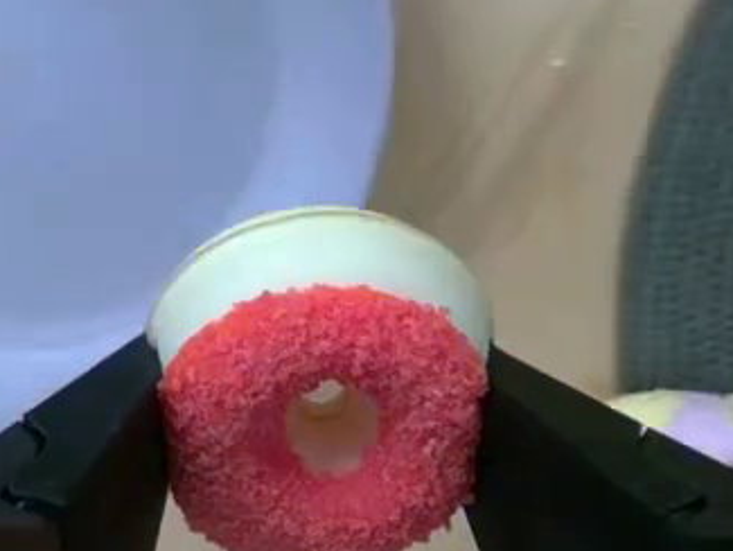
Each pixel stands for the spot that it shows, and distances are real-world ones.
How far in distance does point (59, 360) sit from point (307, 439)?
124 mm

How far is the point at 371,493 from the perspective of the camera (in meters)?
0.090

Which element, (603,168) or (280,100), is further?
(603,168)

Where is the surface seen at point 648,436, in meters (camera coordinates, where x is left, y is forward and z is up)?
(-0.028, 0.079, -0.016)

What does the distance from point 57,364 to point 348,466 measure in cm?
12.8

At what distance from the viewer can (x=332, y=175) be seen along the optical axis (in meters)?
0.180

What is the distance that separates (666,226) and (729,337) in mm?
37

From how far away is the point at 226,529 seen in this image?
9.0cm

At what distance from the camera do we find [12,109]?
0.597 feet

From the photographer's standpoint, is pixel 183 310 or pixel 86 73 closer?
pixel 183 310

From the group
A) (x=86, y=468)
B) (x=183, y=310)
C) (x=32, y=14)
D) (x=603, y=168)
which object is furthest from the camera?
(x=603, y=168)

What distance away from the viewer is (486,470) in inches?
3.70

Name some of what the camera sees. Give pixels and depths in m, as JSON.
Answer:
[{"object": "red-sprinkled donut", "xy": [319, 423], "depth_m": 0.092}]

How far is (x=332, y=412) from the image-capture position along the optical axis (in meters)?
0.092

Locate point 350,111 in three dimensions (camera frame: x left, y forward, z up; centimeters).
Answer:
(0.4, 17.8, 4.0)

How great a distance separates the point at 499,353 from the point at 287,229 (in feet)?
0.114

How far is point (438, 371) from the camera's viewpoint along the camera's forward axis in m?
0.085

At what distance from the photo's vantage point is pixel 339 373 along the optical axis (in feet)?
0.275
